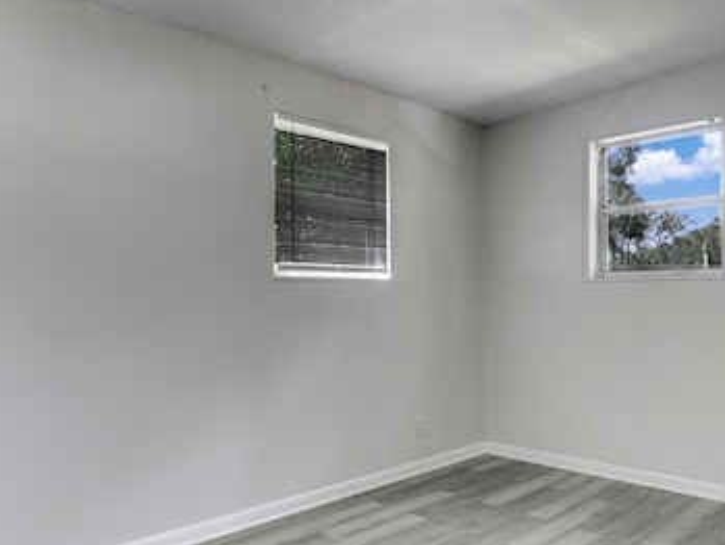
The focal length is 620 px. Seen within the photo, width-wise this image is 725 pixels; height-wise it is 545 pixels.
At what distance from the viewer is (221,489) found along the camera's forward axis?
3215 mm

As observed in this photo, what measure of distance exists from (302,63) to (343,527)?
2.62 metres

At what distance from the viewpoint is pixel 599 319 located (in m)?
4.12

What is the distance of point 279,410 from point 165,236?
1.16 metres

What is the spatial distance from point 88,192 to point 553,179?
3.04 m

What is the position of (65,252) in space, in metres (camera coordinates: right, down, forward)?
(-1.30, -0.08, 2.77)

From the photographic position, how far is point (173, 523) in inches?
119

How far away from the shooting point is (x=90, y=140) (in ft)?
9.43

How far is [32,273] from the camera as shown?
2.67m

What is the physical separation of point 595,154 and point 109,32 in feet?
10.1

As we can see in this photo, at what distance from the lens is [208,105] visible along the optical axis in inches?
129

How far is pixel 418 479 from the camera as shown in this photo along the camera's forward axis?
4141 mm

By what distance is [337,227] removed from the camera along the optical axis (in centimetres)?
392

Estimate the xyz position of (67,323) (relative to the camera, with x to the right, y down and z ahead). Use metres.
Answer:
(-1.29, 0.23, 2.76)

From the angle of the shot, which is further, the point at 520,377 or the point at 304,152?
the point at 520,377

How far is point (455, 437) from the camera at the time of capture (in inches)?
180

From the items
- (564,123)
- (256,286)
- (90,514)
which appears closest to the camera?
(90,514)

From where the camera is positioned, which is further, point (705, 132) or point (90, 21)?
point (705, 132)

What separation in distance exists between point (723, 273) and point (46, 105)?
11.9 ft

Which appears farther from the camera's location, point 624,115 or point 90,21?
point 624,115

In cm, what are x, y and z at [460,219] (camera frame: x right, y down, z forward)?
(75, -40, 470)

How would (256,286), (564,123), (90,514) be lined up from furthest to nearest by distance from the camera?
1. (564,123)
2. (256,286)
3. (90,514)

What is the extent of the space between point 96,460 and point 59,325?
0.63m
